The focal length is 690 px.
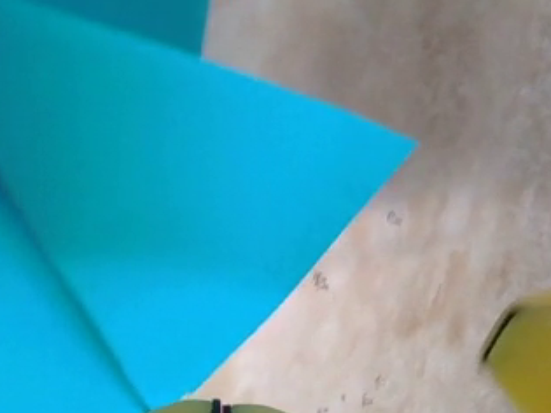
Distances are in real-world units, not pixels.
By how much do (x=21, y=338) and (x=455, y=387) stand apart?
0.958ft

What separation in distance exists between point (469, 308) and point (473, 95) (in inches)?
4.68

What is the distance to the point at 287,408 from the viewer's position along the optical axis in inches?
9.22

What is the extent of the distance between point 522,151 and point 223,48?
269 millimetres

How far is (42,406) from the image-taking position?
144 mm

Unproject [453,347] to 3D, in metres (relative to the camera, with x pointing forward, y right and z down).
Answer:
(0.363, 0.091, 0.072)

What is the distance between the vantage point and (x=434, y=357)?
0.343m

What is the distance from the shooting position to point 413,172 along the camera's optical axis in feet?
0.916

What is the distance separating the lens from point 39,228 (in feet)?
0.431

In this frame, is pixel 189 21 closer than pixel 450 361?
Yes

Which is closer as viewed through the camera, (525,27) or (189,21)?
(189,21)

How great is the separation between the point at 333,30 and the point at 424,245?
0.126m

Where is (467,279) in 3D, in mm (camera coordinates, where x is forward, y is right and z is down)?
(359, 97, 36)

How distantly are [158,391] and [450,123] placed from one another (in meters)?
0.186

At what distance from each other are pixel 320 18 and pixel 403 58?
0.193 ft

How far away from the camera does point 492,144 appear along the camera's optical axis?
34.9cm

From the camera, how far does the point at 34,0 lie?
12.2cm

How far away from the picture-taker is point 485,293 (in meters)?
0.390

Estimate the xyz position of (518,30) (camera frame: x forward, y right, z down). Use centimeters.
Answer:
(34.8, 12.0, -8.7)

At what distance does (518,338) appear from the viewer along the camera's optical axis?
13.9cm
